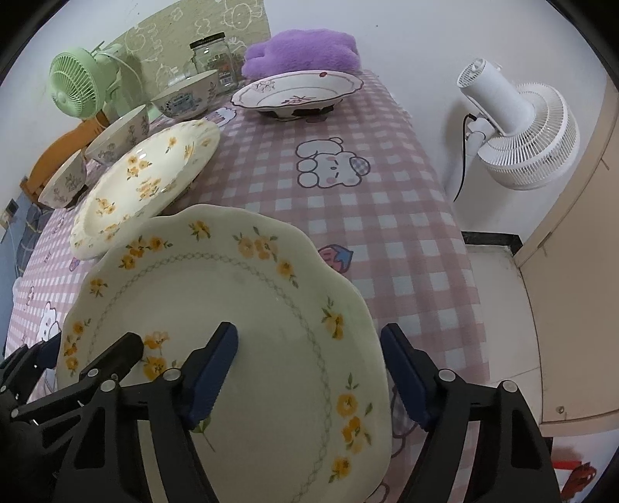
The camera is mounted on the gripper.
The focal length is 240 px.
The camera's distance to the purple-rimmed white plate seen at (298,91) comes out to 295 mm.
Seen from the camera, of the large round flowered plate seen at (147,174) and point (236,357) the further one is the large round flowered plate seen at (147,174).
The distance separating the purple-rimmed white plate seen at (298,91) and the large round flowered plate seen at (147,174) is roughly 249 mm.
Comparing how far point (366,193) and point (115,361) are from the camera, the nearer is point (115,361).
